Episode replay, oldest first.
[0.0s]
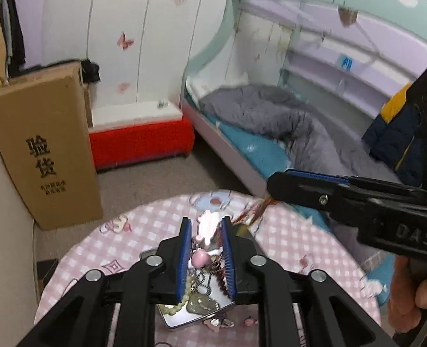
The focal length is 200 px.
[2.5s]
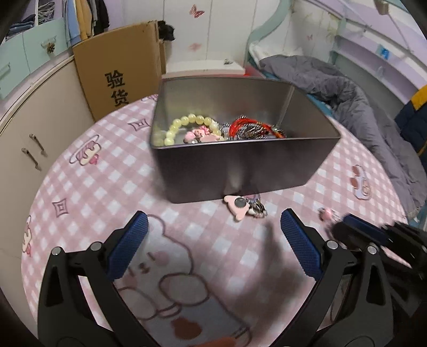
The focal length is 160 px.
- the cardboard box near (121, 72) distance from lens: 25.2 inches
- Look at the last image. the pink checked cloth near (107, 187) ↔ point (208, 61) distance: 58.0 inches
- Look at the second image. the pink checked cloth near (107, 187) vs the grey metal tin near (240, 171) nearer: the grey metal tin
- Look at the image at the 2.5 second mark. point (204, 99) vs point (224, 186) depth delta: 1.5 inches
